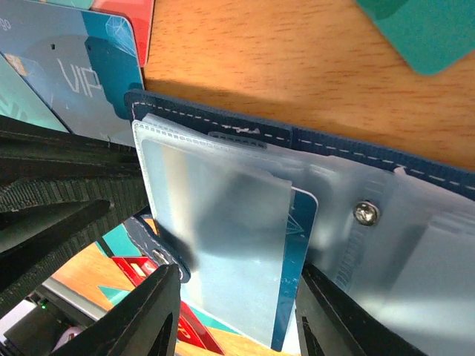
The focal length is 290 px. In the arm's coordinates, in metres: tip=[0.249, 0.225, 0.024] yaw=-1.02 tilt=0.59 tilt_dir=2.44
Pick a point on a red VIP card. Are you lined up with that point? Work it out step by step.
Red VIP card: pixel (137, 11)
Spot straight below the gripper: (243, 271)
Error right in the image ≈ -0.039 m
Error up in the image ≈ 0.073 m
Image right, in the arm's axes = (cos(yaw), sin(yaw)) = (cos(-1.02), sin(-1.02)) = (0.523, -0.852)
Image up, in the arm's axes = (-sin(yaw), cos(yaw)) = (0.852, 0.523)
Move = error right × image right + error up × image up = -0.039 × (0.523, -0.852) + 0.073 × (0.852, 0.523) = (0.042, 0.071) m
Goal = tip + move = (0.249, 0.225) + (0.042, 0.071) = (0.291, 0.296) m
Length of the move = √(0.042² + 0.071²) = 0.082 m
Lined up (within 0.02 m)? 0.082 ≥ 0.02, so no
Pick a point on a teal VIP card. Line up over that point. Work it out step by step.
Teal VIP card: pixel (431, 33)
Spot straight below the gripper: (243, 271)
Error right in the image ≈ 0.029 m
Error up in the image ≈ 0.074 m
Image right, in the arm's axes = (cos(yaw), sin(yaw)) = (cos(-1.02), sin(-1.02)) = (0.523, -0.852)
Image up, in the arm's axes = (-sin(yaw), cos(yaw)) = (0.852, 0.523)
Move = error right × image right + error up × image up = 0.029 × (0.523, -0.852) + 0.074 × (0.852, 0.523) = (0.078, 0.014) m
Goal = tip + move = (0.249, 0.225) + (0.078, 0.014) = (0.327, 0.239) m
Length of the move = √(0.078² + 0.014²) = 0.079 m
Lined up already (within 0.02 m)? 0.079 ≥ 0.02, so no
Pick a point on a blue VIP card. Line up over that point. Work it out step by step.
Blue VIP card: pixel (75, 55)
Spot straight below the gripper: (243, 271)
Error right in the image ≈ -0.073 m
Error up in the image ≈ 0.059 m
Image right, in the arm's axes = (cos(yaw), sin(yaw)) = (cos(-1.02), sin(-1.02)) = (0.523, -0.852)
Image up, in the arm's axes = (-sin(yaw), cos(yaw)) = (0.852, 0.523)
Move = error right × image right + error up × image up = -0.073 × (0.523, -0.852) + 0.059 × (0.852, 0.523) = (0.012, 0.093) m
Goal = tip + move = (0.249, 0.225) + (0.012, 0.093) = (0.261, 0.318) m
Length of the move = √(0.012² + 0.093²) = 0.094 m
Lined up already (within 0.02 m)? 0.094 ≥ 0.02, so no
